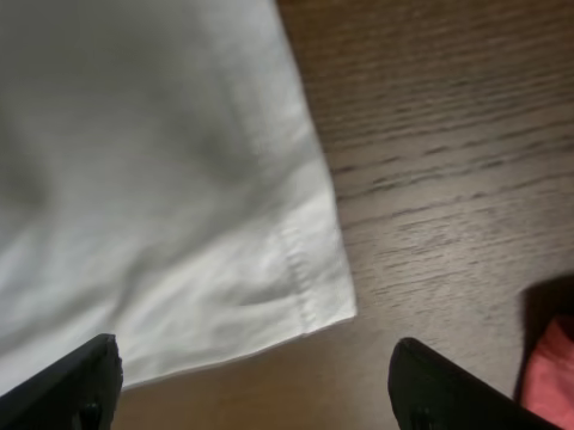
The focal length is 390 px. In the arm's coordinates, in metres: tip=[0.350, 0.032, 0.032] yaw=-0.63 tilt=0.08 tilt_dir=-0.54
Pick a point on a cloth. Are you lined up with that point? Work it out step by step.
Cloth: at (105, 202)
Where the gripper would land: (244, 262)
Offset right in the picture ≈ -0.044 m
Offset up in the picture ≈ 0.023 m
Picture right, in the arm's axes = (cos(yaw), sin(yaw)) = (cos(-0.63), sin(-0.63)) = (0.808, -0.589)
Picture up, in the arm's axes = (-sin(yaw), cos(yaw)) = (0.589, 0.808)
Move = offset right · picture right + offset up · picture up = -0.044 · (0.808, -0.589) + 0.023 · (0.589, 0.808) = (-0.022, 0.044) m
Target = tip + move = (0.350, 0.032) + (-0.022, 0.044) = (0.328, 0.076) m
Length of the move = √((-0.022)² + 0.044²) = 0.049 m
Lined up (within 0.02 m)? 0.049 ≥ 0.02, so no
